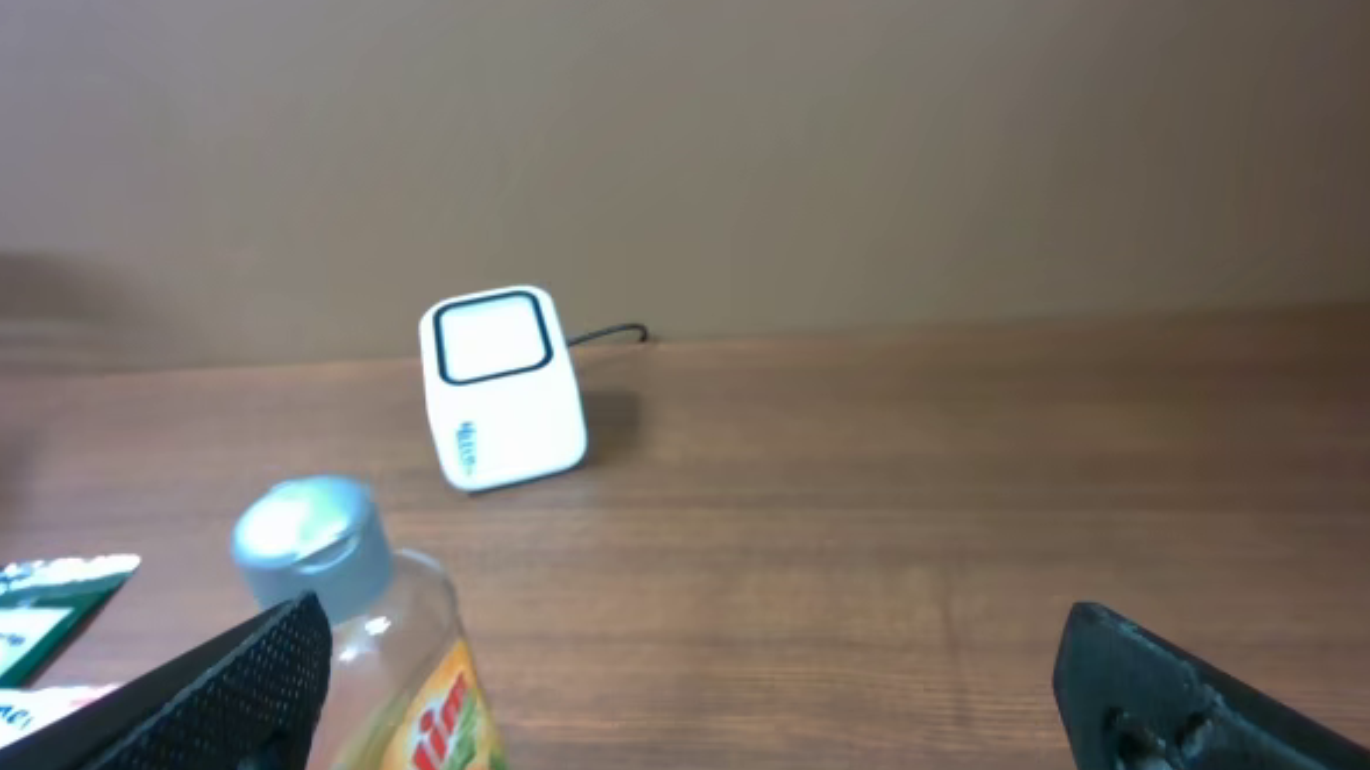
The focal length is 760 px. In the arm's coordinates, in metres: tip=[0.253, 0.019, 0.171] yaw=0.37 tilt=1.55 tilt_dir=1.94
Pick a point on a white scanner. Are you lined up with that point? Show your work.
White scanner: pixel (496, 359)
Where the gripper would land if lowered vertically: below the image
Offset right in the image ≈ -0.136 m
Offset up in the image ≈ 0.354 m
Image right, in the arm's axes = (cos(yaw), sin(yaw)) = (cos(0.37), sin(0.37)) = (0.932, 0.362)
Image up, in the arm's axes = (-sin(yaw), cos(yaw)) = (-0.362, 0.932)
Move = offset right × image right + offset up × image up = -0.136 × (0.932, 0.362) + 0.354 × (-0.362, 0.932) = (-0.255, 0.281) m
New position = tip + move = (0.253, 0.019) + (-0.255, 0.281) = (-0.002, 0.300) m
Distance to move = √((-0.255)² + 0.281²) = 0.379 m
Lined up (within 0.02 m)? 0.379 ≥ 0.02, so no
